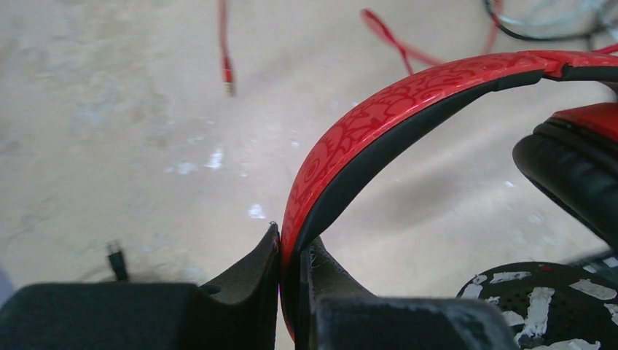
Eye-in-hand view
I need to know which of the spot at column 87, row 59 and the spot at column 366, row 309 is farther from the camera. the spot at column 87, row 59
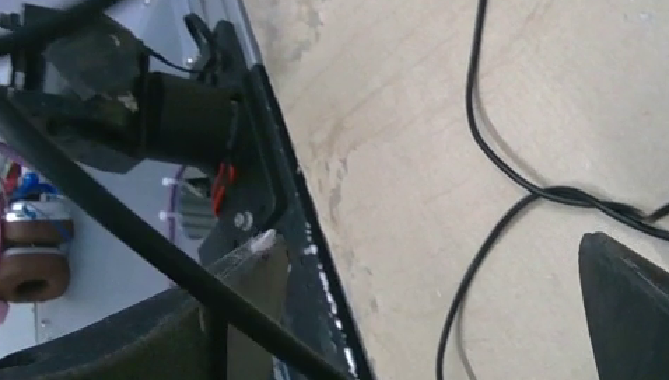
I need to know which of the spot at column 326, row 119 and the spot at column 447, row 159 is farther from the camera. the spot at column 326, row 119
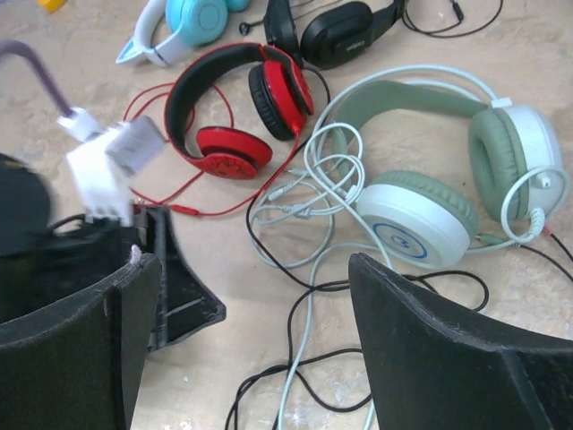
I need to know which of the spot at column 430, row 305 and the spot at column 533, row 81 is farther from the camera. the spot at column 533, row 81
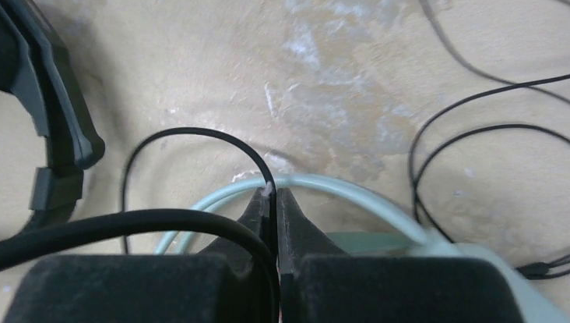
I need to know which of the spot at column 120, row 119 and the spot at column 556, row 155 is farther from the camera. the spot at column 120, row 119
